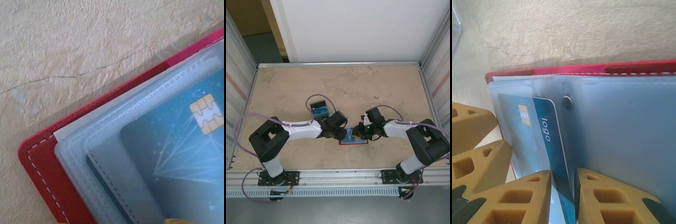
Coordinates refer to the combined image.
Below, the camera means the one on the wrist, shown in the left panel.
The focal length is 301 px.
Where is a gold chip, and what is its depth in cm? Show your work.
Location: (208, 112)
Edge pixels: (199, 99), (215, 129)
Span in the image = sqrt((215 - 199)^2 + (129 - 99)^2) = 34 px
True span ≈ 1.1 cm
Distance from the camera = focal length * true span / span in the image = 301 * 1.1 / 34 = 9.7 cm
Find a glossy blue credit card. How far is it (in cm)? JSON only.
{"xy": [202, 165], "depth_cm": 9.6}
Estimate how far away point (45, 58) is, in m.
0.098
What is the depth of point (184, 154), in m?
0.095
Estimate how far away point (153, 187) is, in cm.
9.3
